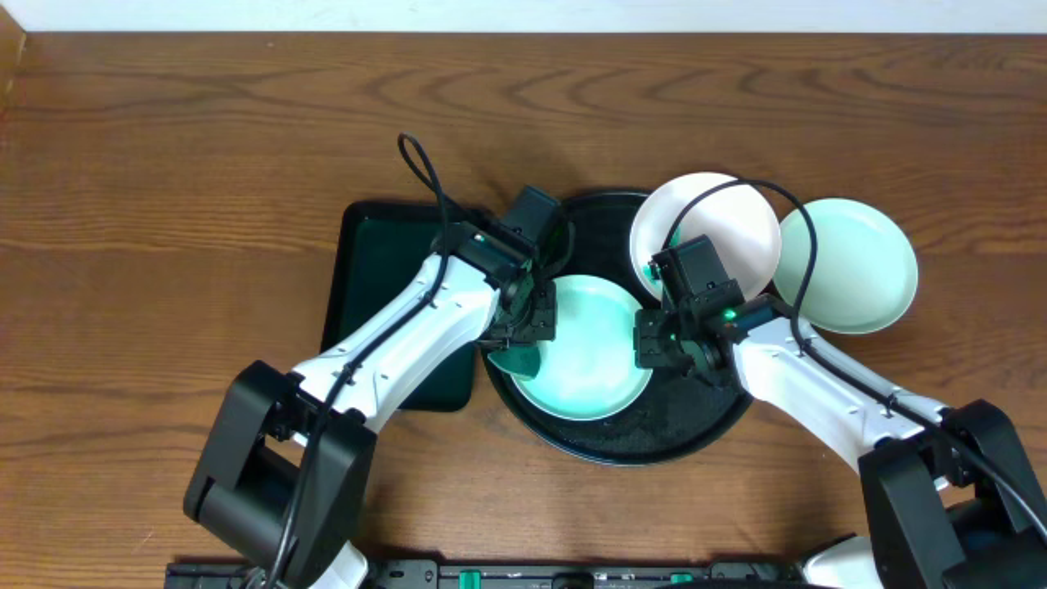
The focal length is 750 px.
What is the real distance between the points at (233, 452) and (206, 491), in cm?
3.8
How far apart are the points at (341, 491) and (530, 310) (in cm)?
35.1
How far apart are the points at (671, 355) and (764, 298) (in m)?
0.17
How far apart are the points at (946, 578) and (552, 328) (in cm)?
41.4
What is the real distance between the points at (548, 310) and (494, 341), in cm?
6.4
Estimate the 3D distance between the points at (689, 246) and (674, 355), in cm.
14.5
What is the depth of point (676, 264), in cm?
71.4
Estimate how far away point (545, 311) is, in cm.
77.0
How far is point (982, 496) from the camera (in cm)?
48.1
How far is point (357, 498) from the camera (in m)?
0.47
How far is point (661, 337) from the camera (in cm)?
80.7
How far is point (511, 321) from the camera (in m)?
0.72
